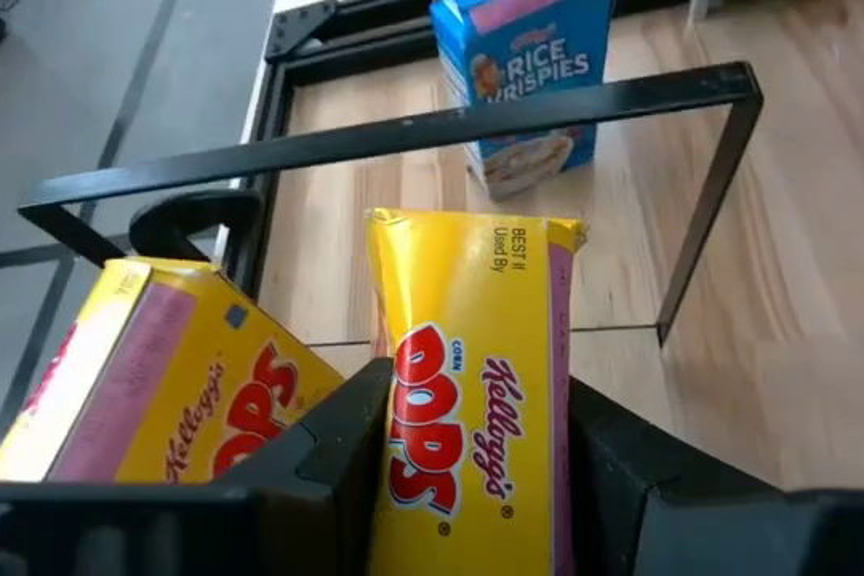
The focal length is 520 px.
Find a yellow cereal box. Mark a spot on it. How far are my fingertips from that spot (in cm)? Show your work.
Where the fingertips would meet: pixel (464, 382), depth ≈ 11.0 cm
Yellow cereal box: pixel (471, 269), depth ≈ 8.5 cm
Ahead = object depth − fingertip depth = 8.5 − 11.0 = -2.5 cm
Right of the fingertips ≈ -0.1 cm
Down from the fingertips ≈ -2.3 cm
Total distance = √(ahead² + right² + down²) = √((-2.5)² + (-0.1)² + (-2.3)²) = 3.4 cm
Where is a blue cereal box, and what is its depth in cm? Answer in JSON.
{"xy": [520, 47], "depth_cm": 24.0}
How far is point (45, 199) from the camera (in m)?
0.147
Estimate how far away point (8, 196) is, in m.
2.024
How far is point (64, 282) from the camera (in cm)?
170.5
